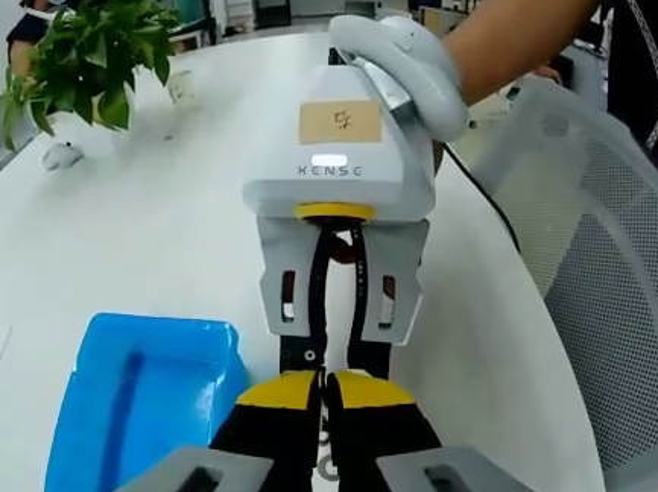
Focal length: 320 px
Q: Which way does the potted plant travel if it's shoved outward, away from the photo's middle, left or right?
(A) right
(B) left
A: (B) left
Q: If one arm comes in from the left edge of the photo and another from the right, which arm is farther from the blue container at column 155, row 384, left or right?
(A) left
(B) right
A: (B) right
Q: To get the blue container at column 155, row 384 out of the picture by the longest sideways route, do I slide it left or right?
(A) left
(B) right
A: (B) right
